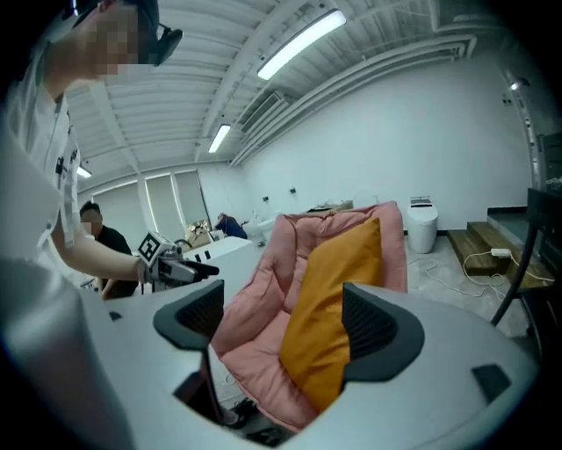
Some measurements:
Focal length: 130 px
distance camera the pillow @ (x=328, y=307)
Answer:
Approximately 28.9 cm
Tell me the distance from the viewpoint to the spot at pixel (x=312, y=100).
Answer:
Approximately 173.9 cm
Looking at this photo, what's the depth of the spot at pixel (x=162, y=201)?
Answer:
Approximately 305.4 cm
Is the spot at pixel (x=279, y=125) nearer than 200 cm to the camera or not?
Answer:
No
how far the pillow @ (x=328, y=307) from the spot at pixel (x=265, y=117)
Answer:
Approximately 304.7 cm
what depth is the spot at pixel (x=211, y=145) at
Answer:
Approximately 262.3 cm
